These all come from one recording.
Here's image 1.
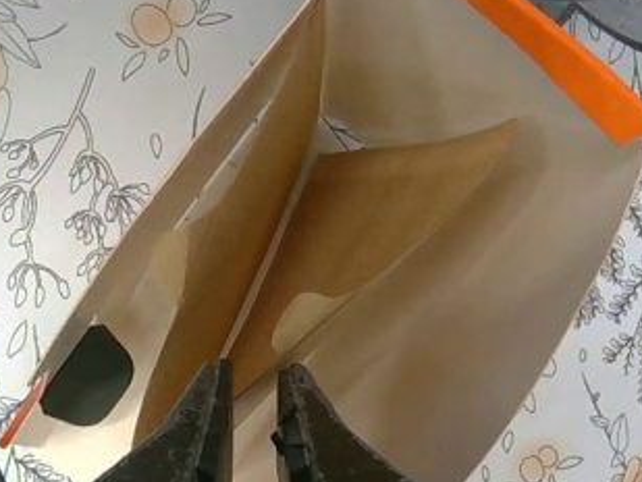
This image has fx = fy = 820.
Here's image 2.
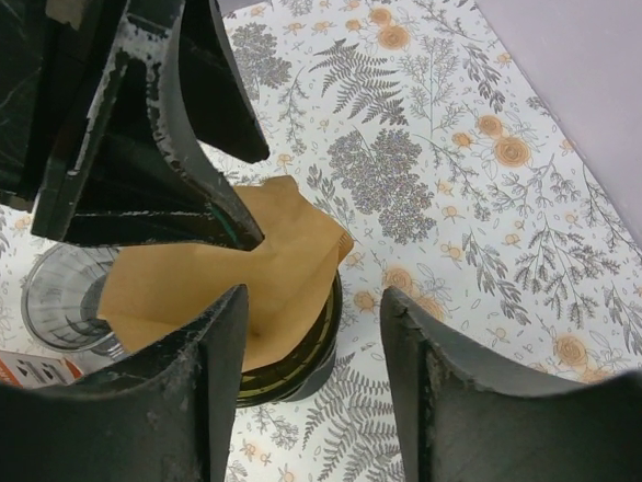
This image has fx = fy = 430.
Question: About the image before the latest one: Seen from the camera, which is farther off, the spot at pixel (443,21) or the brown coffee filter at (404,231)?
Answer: The brown coffee filter at (404,231)

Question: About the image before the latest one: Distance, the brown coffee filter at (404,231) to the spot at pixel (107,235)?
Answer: 12.1 cm

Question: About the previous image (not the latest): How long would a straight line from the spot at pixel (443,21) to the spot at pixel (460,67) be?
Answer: 0.9 cm

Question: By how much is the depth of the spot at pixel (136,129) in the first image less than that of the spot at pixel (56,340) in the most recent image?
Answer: 11.7 cm

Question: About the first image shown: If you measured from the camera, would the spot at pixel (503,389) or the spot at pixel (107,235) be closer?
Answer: The spot at pixel (503,389)

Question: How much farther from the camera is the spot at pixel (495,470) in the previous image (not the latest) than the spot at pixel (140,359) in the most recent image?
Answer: 16.5 cm

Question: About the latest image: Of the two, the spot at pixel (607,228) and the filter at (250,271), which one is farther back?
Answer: The spot at pixel (607,228)

